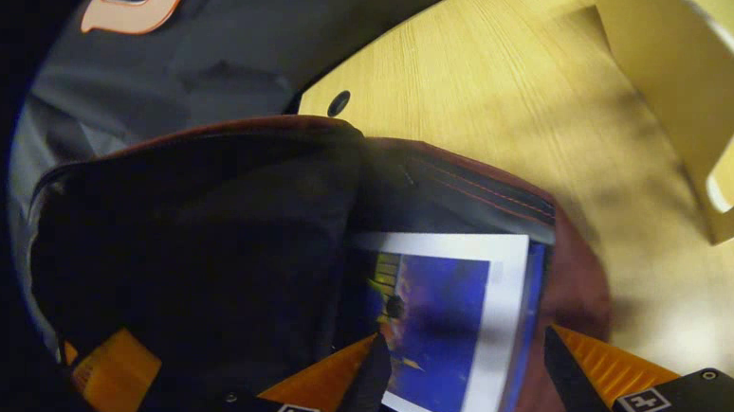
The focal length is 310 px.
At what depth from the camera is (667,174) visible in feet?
0.439

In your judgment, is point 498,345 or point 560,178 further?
point 560,178

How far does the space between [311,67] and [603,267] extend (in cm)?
58.9

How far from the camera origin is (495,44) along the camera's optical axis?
0.283m

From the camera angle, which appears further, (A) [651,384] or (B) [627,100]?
(B) [627,100]

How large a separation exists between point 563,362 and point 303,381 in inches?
4.43

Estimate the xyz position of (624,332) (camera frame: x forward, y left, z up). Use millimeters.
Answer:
(132, -165, -101)

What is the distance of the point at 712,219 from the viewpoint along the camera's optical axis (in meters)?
0.097

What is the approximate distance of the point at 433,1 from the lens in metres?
0.383

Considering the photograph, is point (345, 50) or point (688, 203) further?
point (345, 50)

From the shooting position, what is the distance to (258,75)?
530 mm

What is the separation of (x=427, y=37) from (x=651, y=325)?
1.534 feet

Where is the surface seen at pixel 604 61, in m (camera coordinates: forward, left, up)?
(0.184, -0.203, 0.158)

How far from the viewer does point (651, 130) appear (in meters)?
0.148

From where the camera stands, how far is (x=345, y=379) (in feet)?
0.346

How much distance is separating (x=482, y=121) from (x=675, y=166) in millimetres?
183

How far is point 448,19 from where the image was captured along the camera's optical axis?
359mm

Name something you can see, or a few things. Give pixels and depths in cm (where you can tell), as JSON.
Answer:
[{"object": "book", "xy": [449, 331], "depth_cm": 18.5}, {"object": "shelf", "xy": [724, 70]}]
